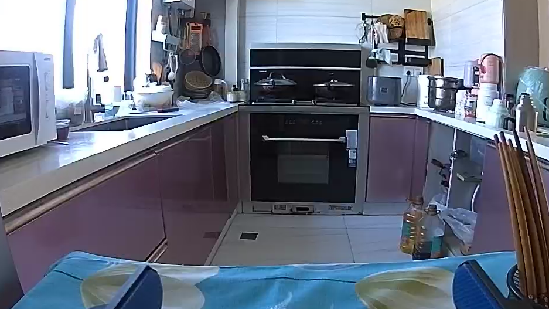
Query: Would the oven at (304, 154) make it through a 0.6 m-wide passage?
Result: Nope
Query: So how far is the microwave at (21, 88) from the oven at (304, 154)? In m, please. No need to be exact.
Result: 2.0
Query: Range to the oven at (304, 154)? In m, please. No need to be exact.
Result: 2.5
